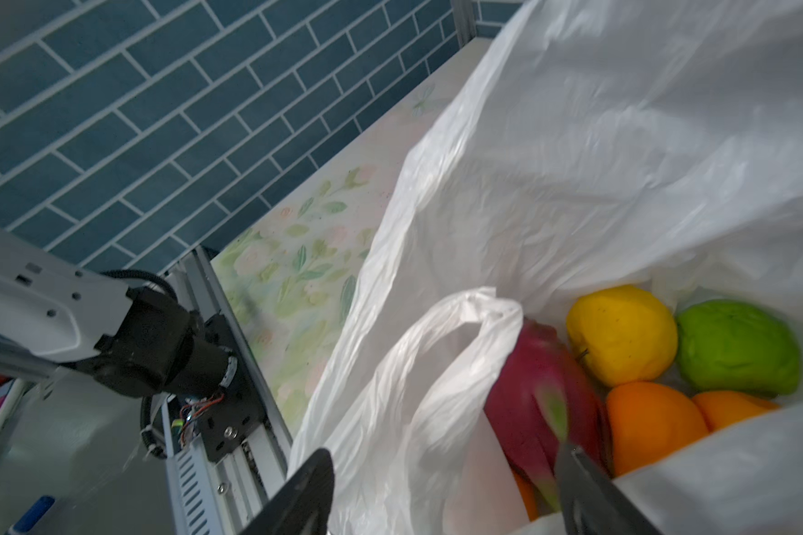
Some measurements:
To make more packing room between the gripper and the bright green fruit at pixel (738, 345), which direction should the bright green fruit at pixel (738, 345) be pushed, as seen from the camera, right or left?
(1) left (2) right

2

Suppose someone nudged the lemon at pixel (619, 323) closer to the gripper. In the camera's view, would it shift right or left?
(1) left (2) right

1

